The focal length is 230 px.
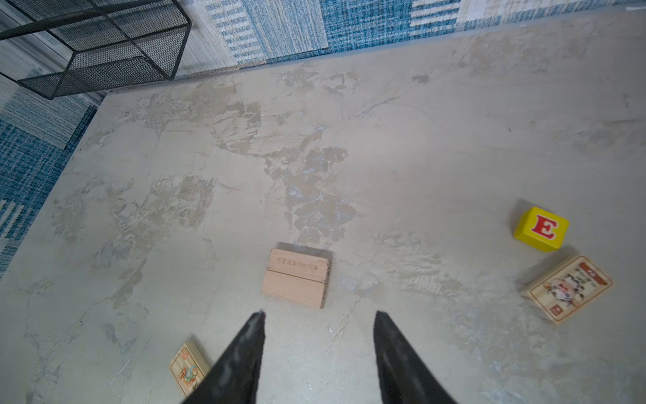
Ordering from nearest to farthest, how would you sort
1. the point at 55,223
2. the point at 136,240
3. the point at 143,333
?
1. the point at 143,333
2. the point at 136,240
3. the point at 55,223

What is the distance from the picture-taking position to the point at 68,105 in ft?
1.870

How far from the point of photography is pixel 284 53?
0.447 metres

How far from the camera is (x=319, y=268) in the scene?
0.257 m

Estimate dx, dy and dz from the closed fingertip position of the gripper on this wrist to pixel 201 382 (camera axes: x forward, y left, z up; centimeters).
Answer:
(-3.3, 3.1, 0.4)

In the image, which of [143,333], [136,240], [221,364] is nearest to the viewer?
[221,364]

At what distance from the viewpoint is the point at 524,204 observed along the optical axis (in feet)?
0.782

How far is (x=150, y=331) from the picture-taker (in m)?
0.302

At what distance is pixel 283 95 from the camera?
0.396m

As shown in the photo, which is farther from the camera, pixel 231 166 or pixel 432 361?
pixel 231 166

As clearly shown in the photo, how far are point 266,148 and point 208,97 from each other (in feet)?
0.656

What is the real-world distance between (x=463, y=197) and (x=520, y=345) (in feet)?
0.447

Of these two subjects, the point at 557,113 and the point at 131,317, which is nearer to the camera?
the point at 557,113

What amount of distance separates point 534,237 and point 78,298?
1.987 ft

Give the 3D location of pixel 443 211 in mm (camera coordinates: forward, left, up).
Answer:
(257, -140, -13)

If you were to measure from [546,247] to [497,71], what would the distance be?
22.3cm

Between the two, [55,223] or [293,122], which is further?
[55,223]

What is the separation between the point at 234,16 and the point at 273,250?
0.391 metres

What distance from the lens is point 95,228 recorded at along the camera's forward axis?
0.404m

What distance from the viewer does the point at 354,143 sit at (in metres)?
0.322

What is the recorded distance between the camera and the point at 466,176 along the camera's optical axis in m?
0.264

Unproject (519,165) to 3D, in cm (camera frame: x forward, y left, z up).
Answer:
(25.3, -22.3, 3.4)

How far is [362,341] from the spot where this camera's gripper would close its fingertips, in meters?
0.170

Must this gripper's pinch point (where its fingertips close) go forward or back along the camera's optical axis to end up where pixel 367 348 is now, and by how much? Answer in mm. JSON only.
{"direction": "forward", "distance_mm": 136}

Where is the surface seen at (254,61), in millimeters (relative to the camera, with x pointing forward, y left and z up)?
(470, 134, 265)

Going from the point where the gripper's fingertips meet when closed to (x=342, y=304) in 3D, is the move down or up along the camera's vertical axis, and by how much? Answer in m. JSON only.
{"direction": "down", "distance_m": 0.059}

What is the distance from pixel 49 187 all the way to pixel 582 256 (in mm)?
939
